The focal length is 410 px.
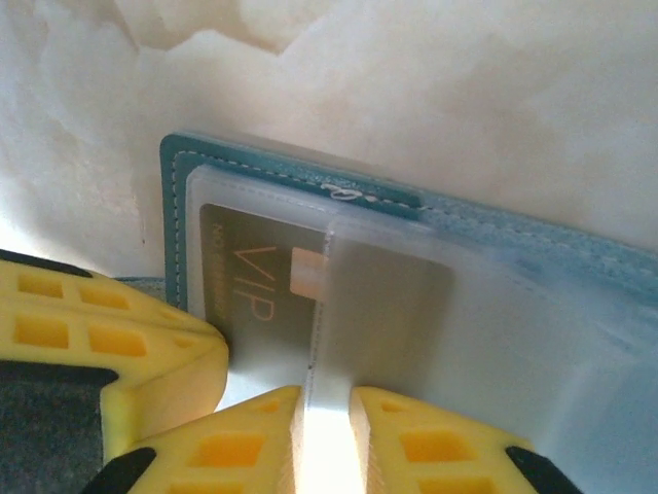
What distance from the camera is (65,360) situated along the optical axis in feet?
0.200

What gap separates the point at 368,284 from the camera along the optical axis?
7.9 centimetres

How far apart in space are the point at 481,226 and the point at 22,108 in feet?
0.392

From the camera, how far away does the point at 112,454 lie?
0.204ft

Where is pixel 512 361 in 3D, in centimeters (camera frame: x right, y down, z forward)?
(3.4, 2.1, 7.5)

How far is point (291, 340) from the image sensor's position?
0.091 m

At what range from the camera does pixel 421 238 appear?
73mm

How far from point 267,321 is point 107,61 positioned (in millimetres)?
69

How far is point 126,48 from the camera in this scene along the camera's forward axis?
0.284ft

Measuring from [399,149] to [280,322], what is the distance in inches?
1.78

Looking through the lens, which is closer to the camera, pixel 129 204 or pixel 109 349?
pixel 109 349

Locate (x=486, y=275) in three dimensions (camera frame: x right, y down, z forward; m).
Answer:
(0.028, 0.004, 0.071)

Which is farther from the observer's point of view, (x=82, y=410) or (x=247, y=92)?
(x=247, y=92)

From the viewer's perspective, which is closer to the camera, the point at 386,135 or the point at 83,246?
the point at 386,135

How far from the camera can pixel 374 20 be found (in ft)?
0.215

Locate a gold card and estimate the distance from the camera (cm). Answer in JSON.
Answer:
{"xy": [252, 289], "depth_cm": 9.0}

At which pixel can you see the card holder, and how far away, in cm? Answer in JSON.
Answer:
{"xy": [177, 220], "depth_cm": 9.5}

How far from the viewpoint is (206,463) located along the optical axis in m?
0.068

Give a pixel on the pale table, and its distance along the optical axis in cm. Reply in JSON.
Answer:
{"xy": [432, 93], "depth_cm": 6.6}

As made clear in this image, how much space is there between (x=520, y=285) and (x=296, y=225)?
0.042 meters
